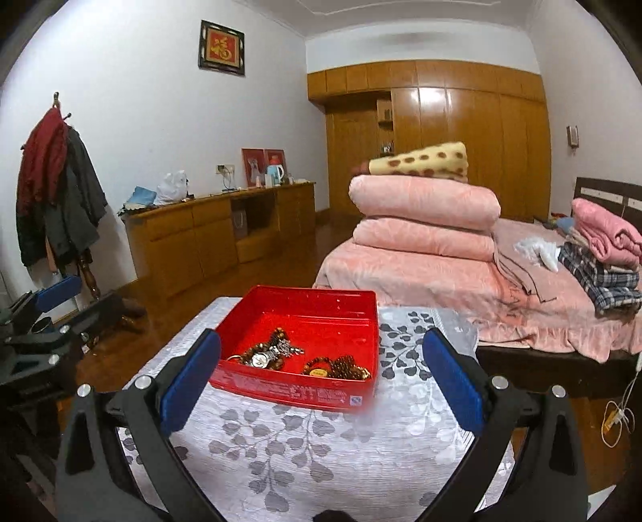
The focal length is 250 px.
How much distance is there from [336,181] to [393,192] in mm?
3315

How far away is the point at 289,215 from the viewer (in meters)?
2.598

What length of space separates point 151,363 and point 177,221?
4.562ft

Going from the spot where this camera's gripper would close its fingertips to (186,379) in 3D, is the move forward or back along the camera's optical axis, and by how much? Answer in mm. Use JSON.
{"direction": "back", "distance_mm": 56}

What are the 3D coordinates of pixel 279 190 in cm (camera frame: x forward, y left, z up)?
(237.7, 43.3, 72.5)

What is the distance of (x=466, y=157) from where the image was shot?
0.833 meters

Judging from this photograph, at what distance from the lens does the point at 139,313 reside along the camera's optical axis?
131.3 cm

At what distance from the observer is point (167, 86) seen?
140.7cm

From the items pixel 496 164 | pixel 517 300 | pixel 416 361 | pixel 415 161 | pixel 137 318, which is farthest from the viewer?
pixel 496 164

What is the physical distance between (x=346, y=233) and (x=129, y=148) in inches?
98.99

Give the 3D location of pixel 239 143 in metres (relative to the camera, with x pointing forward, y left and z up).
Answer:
(2.335, 0.894, 1.286)

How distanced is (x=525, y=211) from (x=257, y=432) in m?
3.592

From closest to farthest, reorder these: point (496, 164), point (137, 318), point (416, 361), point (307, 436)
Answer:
1. point (307, 436)
2. point (416, 361)
3. point (137, 318)
4. point (496, 164)

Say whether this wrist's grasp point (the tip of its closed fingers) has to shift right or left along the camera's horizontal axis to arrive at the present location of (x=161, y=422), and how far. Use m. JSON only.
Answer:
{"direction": "left", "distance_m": 0.051}

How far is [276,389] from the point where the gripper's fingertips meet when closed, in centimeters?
20.7

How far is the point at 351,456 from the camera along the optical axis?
215 mm

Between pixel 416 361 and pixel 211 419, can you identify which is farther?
pixel 416 361

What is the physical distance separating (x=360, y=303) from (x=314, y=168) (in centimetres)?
362.3

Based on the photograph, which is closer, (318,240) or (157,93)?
(157,93)

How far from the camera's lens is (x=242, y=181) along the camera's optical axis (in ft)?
8.175

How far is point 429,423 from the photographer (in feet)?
0.794

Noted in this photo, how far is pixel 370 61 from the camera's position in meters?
2.653

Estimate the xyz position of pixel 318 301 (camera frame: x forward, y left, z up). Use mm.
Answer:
(485, 8, -76)

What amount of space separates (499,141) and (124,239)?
414.1cm

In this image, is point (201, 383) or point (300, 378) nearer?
point (201, 383)

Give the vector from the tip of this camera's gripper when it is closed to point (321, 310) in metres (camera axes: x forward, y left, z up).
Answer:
(0.361, 0.003, -0.057)

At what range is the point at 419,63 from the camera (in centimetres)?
234.5
